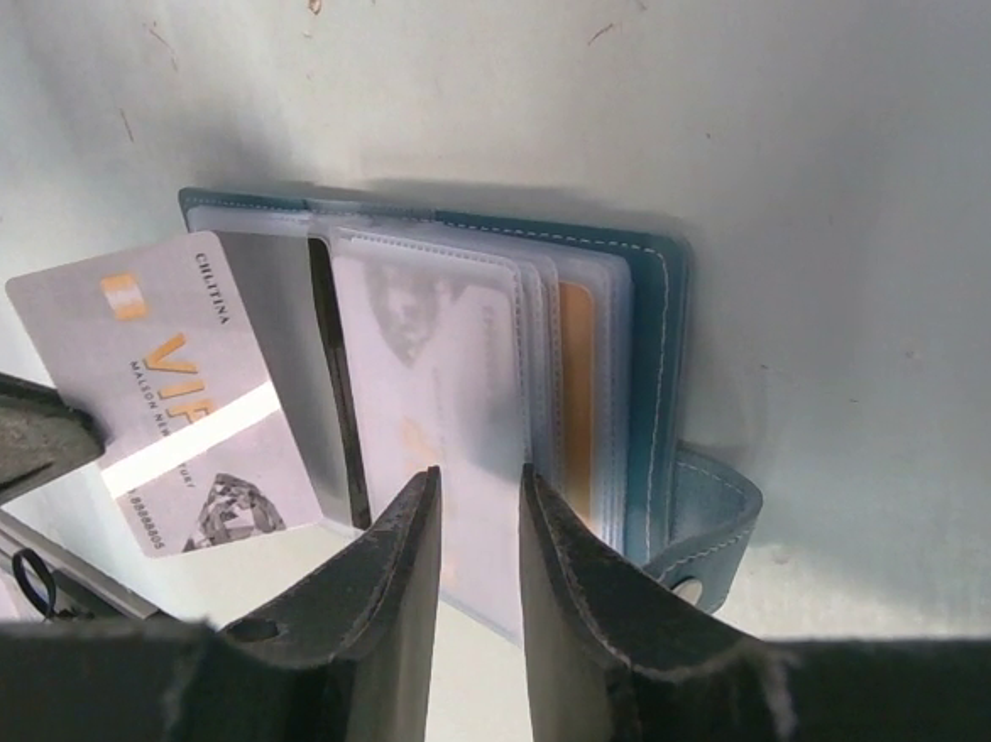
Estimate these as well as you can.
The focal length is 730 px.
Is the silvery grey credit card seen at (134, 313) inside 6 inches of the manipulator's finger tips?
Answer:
Yes.
